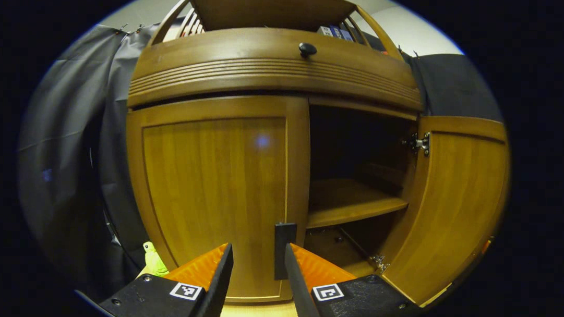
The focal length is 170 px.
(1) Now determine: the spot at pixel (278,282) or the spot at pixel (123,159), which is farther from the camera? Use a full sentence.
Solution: Of the spot at pixel (278,282) and the spot at pixel (123,159), the one sitting further away is the spot at pixel (123,159).
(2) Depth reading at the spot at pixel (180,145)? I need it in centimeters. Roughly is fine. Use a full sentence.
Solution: The z-distance from the camera to the spot at pixel (180,145) is 19 cm.
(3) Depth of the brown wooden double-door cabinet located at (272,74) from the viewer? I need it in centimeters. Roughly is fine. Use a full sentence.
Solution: From the viewpoint of this photo, the brown wooden double-door cabinet located at (272,74) is 21 cm away.
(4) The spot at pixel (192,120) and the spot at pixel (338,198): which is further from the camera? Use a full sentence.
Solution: Between the spot at pixel (192,120) and the spot at pixel (338,198), the one lying at greater depth is the spot at pixel (338,198).
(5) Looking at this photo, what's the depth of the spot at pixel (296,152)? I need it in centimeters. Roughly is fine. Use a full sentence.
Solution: The distance between the lens and the spot at pixel (296,152) is 22 cm.
